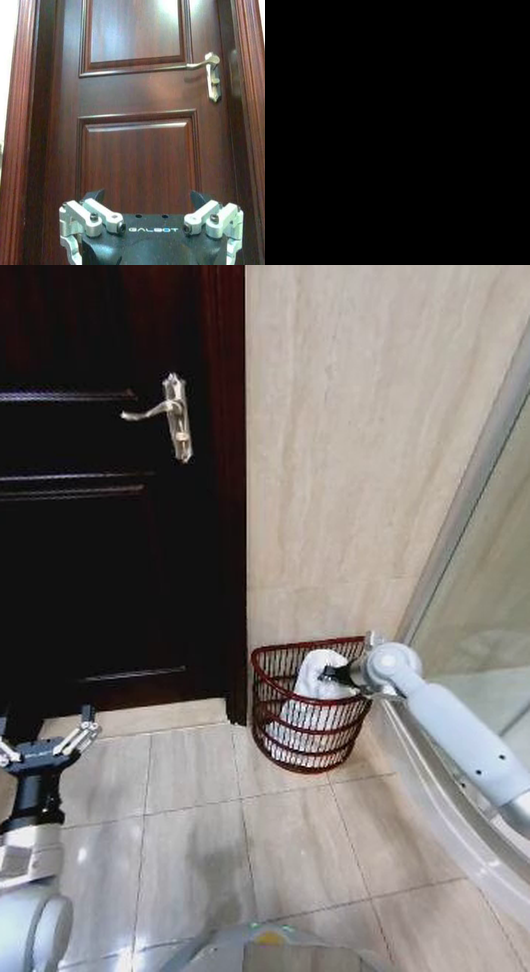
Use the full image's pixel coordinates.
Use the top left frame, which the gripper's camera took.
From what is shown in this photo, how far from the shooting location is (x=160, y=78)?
2.248 feet

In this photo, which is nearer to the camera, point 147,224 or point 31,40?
point 147,224

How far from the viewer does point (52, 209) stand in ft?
2.135

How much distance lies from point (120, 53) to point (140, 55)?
7.8 cm

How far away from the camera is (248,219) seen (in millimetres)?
512

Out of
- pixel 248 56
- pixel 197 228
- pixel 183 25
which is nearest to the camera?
pixel 197 228

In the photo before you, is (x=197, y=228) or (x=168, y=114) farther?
(x=168, y=114)

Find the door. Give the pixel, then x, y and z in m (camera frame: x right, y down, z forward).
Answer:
(136, 110), at (0.017, -0.061, 0.676)

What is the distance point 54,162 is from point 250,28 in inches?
29.68

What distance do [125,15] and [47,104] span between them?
0.413 m

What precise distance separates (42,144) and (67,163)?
10.1 centimetres

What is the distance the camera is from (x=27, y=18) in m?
0.668

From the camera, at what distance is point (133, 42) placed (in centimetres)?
72.5

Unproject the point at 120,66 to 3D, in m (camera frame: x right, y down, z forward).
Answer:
(-0.045, -0.195, 0.714)

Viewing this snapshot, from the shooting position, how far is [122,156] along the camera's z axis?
65.6 centimetres

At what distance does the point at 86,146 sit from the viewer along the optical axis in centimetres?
67.8

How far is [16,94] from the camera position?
61.9 centimetres

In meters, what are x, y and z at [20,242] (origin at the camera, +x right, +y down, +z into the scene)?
(-0.335, 0.247, 0.545)
